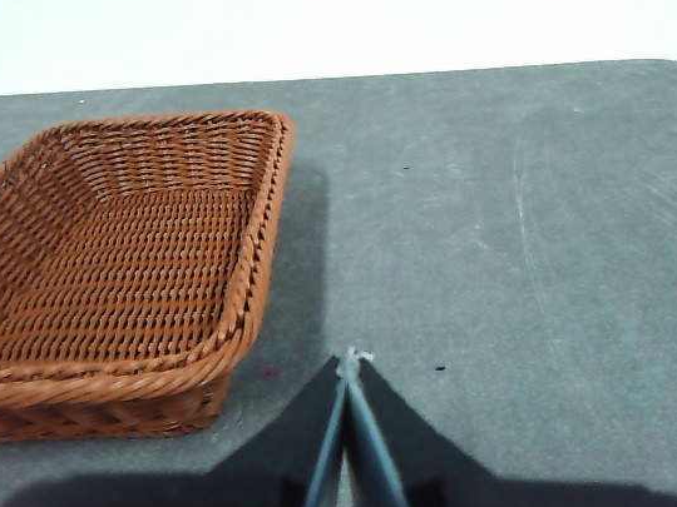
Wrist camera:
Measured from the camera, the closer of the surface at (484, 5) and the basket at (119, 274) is the basket at (119, 274).
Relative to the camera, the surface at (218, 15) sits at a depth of 679mm.
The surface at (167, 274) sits 359mm from the camera.
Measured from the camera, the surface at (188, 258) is 375mm away.
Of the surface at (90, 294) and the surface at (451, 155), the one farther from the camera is the surface at (451, 155).
